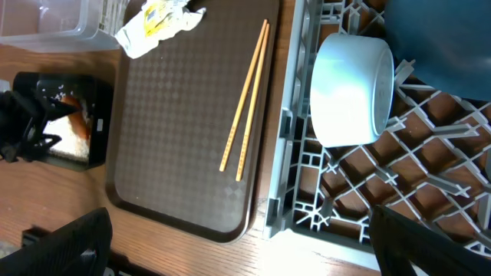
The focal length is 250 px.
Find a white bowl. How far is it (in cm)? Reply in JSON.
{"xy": [353, 87], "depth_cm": 20.4}
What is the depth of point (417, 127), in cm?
29.6
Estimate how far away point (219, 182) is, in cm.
39.7
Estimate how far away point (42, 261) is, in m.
0.07
